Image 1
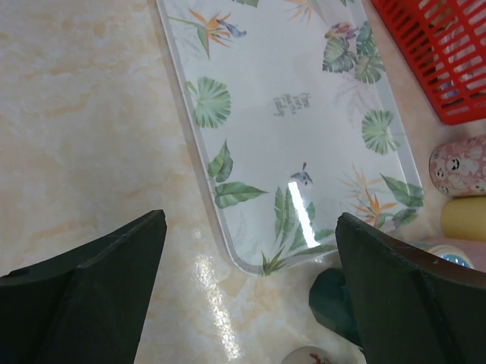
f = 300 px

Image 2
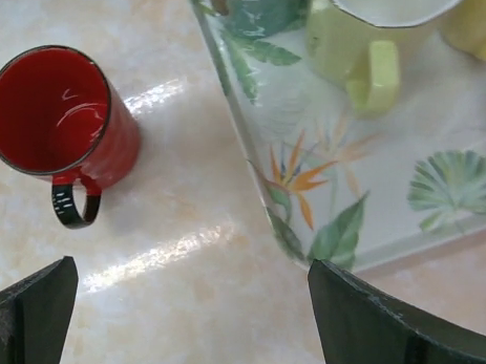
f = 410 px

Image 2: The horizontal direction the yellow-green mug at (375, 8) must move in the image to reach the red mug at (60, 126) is left.
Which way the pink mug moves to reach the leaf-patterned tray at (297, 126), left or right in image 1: left.
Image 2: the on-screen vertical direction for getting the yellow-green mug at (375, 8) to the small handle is down
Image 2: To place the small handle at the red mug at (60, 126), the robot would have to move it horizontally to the left in the image.
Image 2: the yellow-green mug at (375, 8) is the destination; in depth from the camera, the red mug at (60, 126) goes closer
